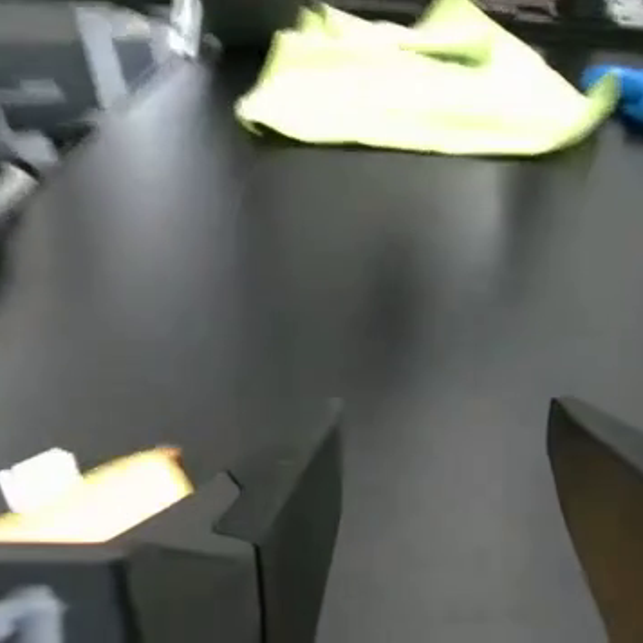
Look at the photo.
[request] I need to know whether the lime green towel located at (436, 85) is less than 25in from the hand's fingertips. (Y/N)
[reply] Y
[request] Is the gap between the fingertips and the small white tag located at (44, 477) smaller than 10in? (Y/N)
[reply] Y
